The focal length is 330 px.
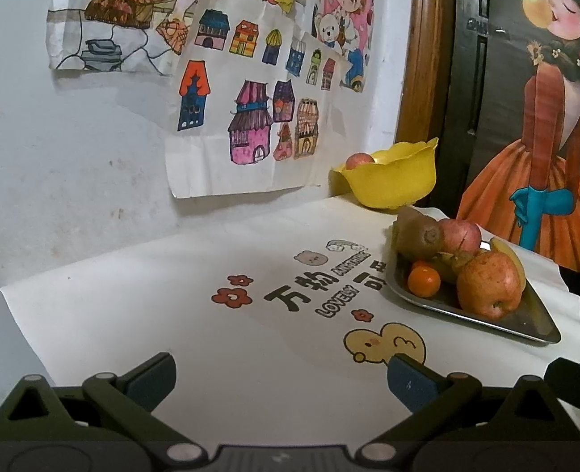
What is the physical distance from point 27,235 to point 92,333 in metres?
0.117

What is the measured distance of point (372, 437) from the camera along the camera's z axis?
0.146 meters

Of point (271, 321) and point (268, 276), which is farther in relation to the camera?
point (268, 276)

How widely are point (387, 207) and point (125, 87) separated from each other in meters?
0.497

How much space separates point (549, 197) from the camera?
82.2 cm

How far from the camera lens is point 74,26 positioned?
19.1 centimetres

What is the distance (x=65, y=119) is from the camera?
22.1cm

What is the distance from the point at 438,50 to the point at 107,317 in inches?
33.24

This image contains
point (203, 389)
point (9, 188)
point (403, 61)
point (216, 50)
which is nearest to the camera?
point (203, 389)

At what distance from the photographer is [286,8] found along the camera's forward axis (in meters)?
0.399

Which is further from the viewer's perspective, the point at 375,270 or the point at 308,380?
the point at 375,270

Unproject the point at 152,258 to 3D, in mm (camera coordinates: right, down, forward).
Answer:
(-131, 20, 298)

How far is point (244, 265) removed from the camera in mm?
318

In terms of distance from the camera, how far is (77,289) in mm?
224

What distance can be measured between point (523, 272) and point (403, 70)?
1.906ft

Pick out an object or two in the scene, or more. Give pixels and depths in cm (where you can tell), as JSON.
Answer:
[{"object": "kiwi", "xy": [420, 234], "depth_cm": 34.5}, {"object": "small orange", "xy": [424, 281], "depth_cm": 30.2}, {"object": "white printed table cover", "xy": [190, 314], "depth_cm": 22.8}, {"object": "metal tray", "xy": [516, 323]}, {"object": "yellow bowl", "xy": [391, 180], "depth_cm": 56.3}, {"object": "reddish fruit", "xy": [358, 161]}]

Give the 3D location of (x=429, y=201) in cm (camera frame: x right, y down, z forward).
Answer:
(43.4, -11.5, 97.0)

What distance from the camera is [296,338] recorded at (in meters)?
0.222
